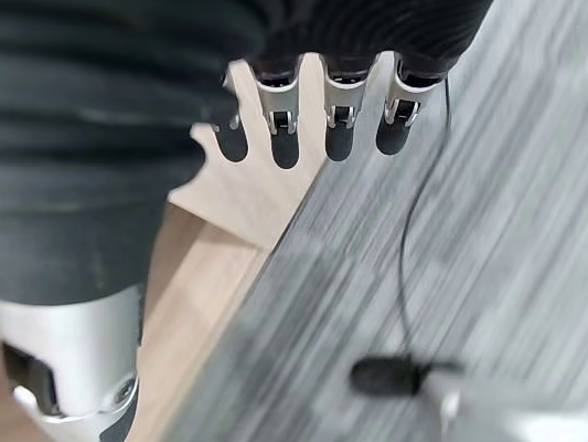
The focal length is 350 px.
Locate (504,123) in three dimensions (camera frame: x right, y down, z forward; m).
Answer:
(0.356, -0.165, 0.627)

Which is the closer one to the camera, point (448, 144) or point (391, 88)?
point (391, 88)

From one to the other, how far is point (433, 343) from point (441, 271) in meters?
0.120

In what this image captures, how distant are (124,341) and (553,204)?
2.289ft

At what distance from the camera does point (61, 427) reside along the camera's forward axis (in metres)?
0.070

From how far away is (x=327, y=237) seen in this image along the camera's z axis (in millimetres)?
639

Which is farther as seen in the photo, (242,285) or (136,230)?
(242,285)

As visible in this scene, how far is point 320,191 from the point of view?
654 millimetres

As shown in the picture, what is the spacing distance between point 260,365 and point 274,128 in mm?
544

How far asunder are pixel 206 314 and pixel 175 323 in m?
0.056

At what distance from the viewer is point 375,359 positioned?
1.946 ft

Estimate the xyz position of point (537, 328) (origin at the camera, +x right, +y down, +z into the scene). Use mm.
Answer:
(384, 171, 571)

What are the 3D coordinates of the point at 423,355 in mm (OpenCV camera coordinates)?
(213, 223, 586)

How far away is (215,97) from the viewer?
0.062m

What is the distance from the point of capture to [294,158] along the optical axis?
0.628 ft

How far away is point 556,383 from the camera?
0.555 metres

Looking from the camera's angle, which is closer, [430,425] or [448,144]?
[430,425]

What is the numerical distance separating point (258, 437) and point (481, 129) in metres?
0.660

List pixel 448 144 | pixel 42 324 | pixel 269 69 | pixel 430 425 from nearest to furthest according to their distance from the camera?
1. pixel 42 324
2. pixel 269 69
3. pixel 430 425
4. pixel 448 144

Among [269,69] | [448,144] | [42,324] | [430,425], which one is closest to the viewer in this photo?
[42,324]

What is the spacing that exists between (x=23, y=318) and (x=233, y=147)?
128mm

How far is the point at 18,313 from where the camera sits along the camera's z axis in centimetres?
5.6

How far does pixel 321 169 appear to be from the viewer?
661mm
